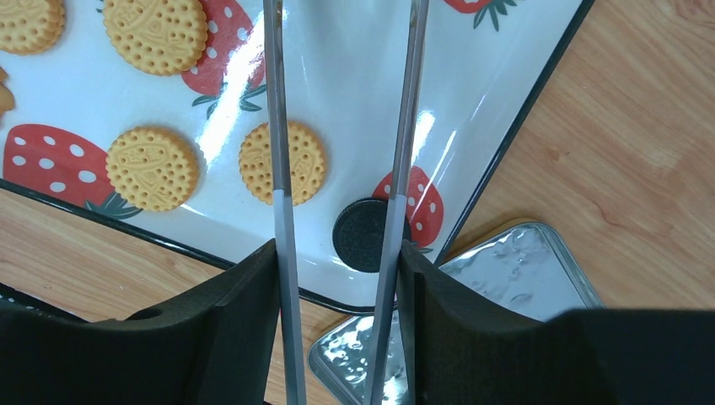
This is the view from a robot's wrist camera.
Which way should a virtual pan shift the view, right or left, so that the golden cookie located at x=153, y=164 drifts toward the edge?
Right.
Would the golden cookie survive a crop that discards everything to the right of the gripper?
Yes.
